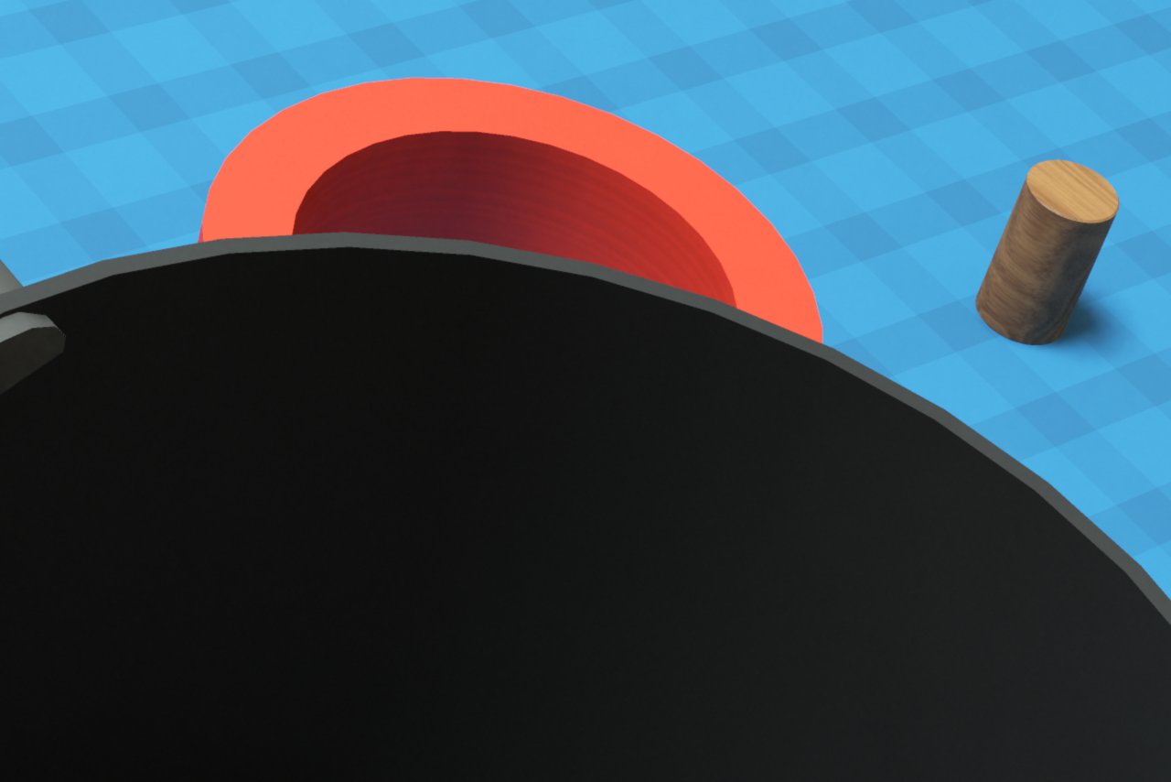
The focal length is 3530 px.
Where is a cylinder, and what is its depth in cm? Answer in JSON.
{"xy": [1047, 252], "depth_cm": 66.9}
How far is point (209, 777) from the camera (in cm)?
53.6
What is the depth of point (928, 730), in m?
0.497
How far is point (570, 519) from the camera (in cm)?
50.6
